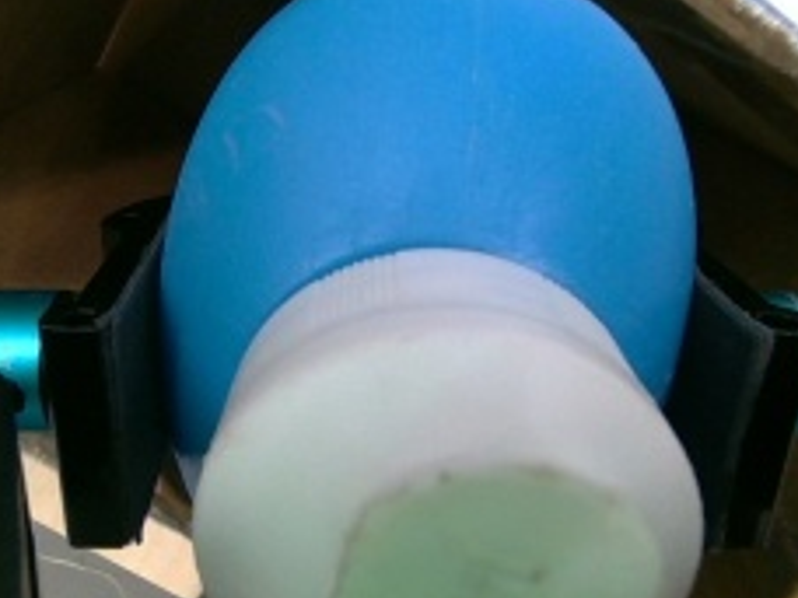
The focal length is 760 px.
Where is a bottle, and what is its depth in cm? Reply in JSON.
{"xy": [425, 459], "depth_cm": 5.1}
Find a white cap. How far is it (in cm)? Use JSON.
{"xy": [453, 505], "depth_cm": 5.1}
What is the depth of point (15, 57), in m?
0.162
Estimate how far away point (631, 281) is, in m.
0.082
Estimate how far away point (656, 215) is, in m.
0.084
